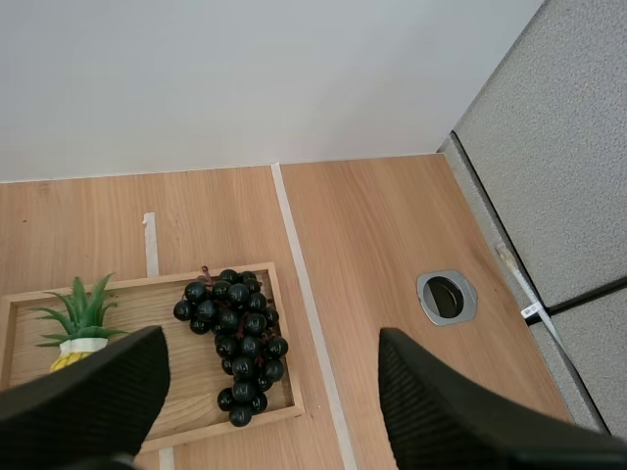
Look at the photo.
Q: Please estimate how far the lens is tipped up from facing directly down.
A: 31°.
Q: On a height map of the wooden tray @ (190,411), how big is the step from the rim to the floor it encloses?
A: 0.016 m.
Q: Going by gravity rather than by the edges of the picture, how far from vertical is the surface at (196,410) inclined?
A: 89°.
